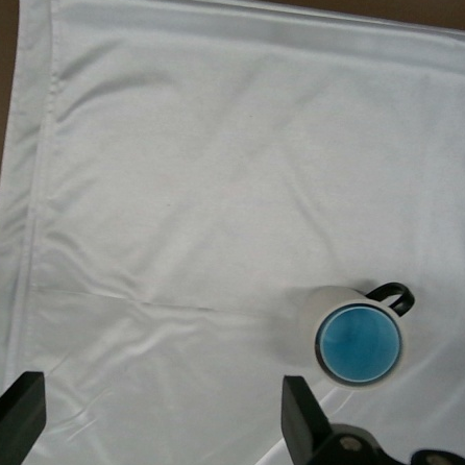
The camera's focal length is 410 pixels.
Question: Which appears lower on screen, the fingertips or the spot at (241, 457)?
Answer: In the shot, the spot at (241, 457) appears lower than the fingertips.

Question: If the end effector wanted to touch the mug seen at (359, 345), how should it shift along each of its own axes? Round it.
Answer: The hand-frame displacement from the fingertips to the mug seen at (359, 345) is 7 in right, 3 in down and 10 in forward.

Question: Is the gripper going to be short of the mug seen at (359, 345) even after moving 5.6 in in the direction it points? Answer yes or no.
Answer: Yes.

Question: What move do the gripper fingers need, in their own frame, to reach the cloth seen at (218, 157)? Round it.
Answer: Expressed in the hand's own frame, the displacement to the cloth seen at (218, 157) is 2 in right, 5 in up and 13 in forward.

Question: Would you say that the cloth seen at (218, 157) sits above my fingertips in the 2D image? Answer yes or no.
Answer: Yes.

